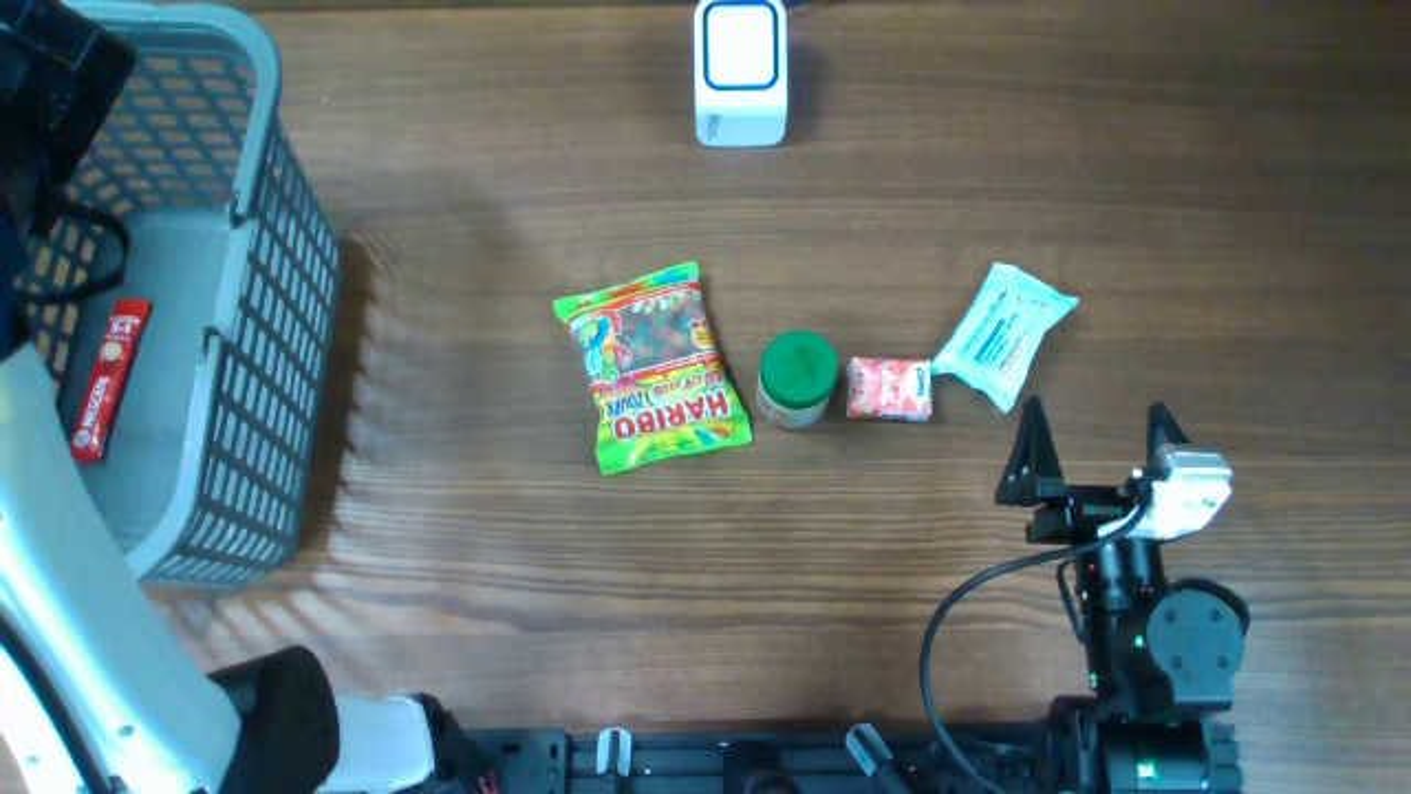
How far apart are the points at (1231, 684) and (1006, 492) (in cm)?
19.2
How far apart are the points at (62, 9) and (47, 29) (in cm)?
1.1
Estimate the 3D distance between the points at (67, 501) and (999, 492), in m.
0.577
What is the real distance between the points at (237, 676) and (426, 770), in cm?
24.1
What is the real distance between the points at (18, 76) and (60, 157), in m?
0.037
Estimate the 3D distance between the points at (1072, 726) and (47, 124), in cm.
67.3
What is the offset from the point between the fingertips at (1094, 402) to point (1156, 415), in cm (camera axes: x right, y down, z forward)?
4.7, 1.0, 0.4
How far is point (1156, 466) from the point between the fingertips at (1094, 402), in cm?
6.7
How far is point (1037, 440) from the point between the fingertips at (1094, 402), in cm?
7.4
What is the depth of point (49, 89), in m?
0.440
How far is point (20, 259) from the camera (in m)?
0.349
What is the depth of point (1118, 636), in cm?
62.7
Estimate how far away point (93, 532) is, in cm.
36.8
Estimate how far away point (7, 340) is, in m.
0.337
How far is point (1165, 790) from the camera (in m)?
0.620
